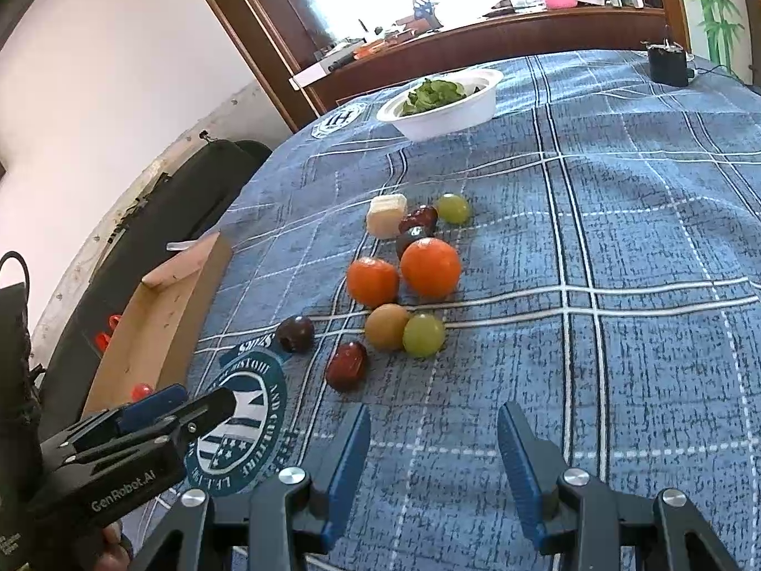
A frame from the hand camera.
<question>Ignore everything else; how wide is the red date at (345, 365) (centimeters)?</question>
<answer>Close to 2.1 cm.</answer>
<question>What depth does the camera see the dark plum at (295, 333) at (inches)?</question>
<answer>8.3 in or so.</answer>
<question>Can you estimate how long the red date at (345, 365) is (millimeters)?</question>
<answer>I make the red date at (345, 365) about 30 mm.</answer>
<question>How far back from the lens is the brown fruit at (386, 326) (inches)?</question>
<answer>It's roughly 7.2 in from the lens.</answer>
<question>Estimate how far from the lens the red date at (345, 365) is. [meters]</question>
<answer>The depth is 0.182 m.</answer>
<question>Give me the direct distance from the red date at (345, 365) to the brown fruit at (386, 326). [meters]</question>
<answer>approx 0.031 m</answer>
